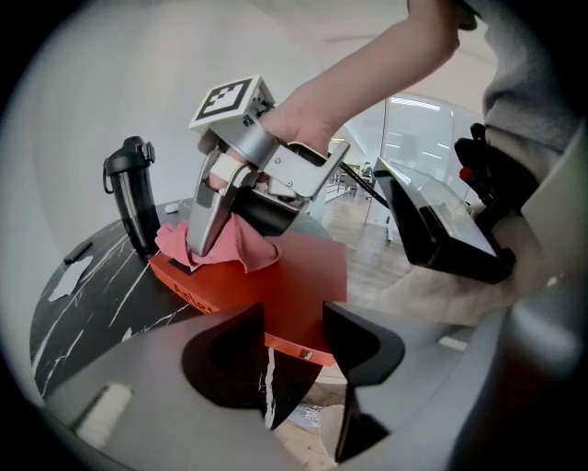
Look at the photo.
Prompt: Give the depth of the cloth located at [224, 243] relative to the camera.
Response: Roughly 144 mm from the viewpoint.

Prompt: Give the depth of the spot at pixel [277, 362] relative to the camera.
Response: Roughly 94 mm from the viewpoint.

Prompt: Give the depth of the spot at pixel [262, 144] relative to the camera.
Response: Roughly 110 mm from the viewpoint.

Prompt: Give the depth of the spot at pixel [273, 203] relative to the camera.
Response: Roughly 159 mm from the viewpoint.

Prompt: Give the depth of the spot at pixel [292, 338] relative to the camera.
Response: Roughly 90 mm from the viewpoint.

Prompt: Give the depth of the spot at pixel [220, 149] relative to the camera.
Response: Roughly 122 mm from the viewpoint.

